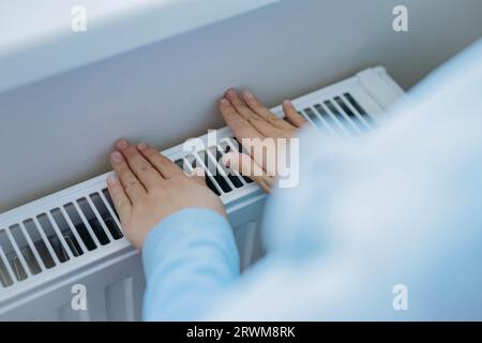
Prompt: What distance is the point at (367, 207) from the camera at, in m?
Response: about 1.037 m

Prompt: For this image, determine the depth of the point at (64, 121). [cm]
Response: about 127.0 cm

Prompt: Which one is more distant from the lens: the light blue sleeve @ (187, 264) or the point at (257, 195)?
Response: the point at (257, 195)

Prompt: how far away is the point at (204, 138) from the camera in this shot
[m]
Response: about 1.407 m

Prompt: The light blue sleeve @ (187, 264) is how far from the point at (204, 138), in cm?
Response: about 31.7 cm

